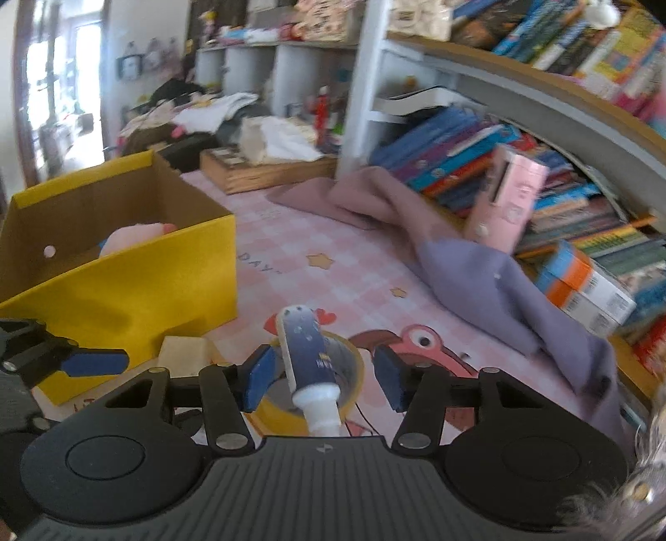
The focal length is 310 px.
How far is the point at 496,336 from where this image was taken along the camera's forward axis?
0.336m

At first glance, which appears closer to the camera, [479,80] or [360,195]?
[360,195]

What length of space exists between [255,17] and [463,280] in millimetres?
1424

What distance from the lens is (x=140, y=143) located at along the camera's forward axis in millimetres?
709

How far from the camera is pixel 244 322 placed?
30.8 cm

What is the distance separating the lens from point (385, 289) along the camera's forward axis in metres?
0.384

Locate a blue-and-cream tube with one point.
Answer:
(308,354)

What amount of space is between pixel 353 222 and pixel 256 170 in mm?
200

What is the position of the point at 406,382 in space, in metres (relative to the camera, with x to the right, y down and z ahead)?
(0.027, 0.033, 0.092)

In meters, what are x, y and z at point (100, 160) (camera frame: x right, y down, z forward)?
(-1.989, -1.052, 2.124)

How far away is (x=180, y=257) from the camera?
0.728 feet

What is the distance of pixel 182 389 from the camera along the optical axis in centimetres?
8.1

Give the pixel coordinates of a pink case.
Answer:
(505, 199)

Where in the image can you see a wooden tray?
[266, 175]

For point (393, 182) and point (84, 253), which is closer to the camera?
point (84, 253)

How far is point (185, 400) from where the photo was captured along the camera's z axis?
0.081 metres

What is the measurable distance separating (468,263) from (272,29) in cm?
96.6

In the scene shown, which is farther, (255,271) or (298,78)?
(298,78)

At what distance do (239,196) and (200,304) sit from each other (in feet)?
1.029

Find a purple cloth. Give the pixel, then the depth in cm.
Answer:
(478,271), 34.2 cm

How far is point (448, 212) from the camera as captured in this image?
0.514 m
